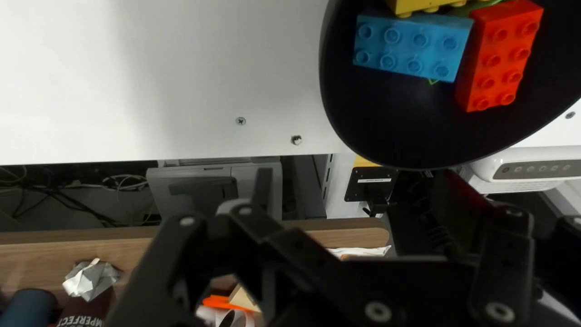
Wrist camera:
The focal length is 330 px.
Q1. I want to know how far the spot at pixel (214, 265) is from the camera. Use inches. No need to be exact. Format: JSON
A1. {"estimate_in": 4}

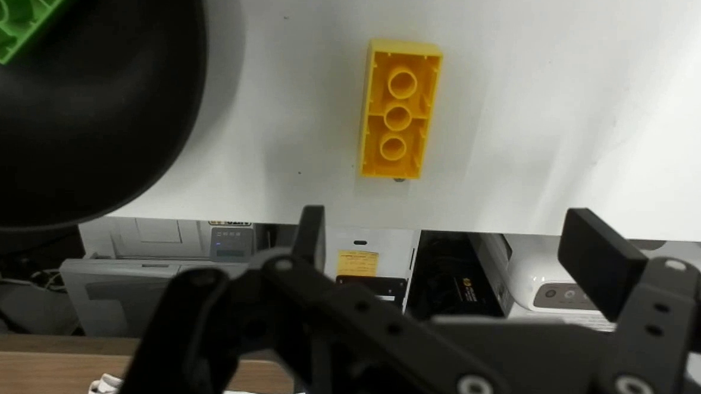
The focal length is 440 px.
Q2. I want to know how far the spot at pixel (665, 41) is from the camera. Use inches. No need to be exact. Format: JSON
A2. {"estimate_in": 8}

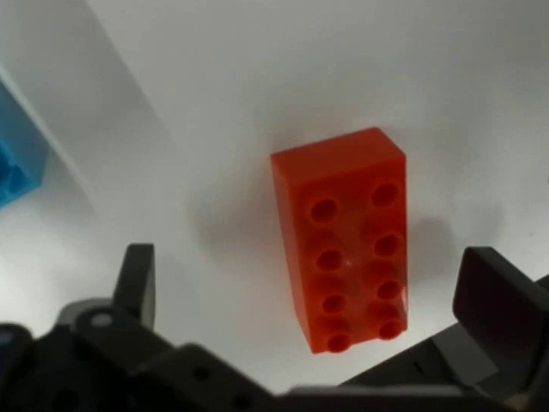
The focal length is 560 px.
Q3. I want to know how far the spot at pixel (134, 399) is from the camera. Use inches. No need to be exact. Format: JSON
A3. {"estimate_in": 4}

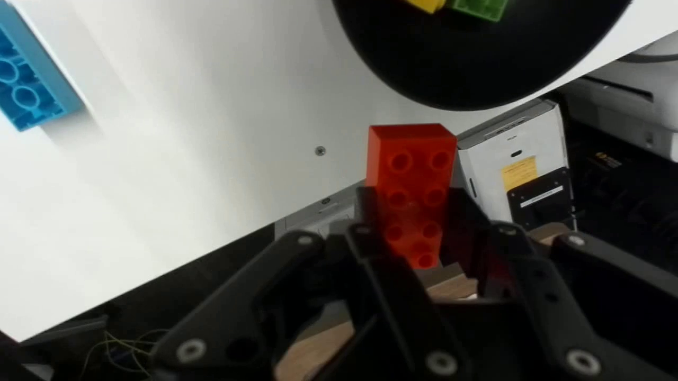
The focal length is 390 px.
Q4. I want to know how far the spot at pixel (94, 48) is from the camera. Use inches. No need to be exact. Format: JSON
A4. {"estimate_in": 9}

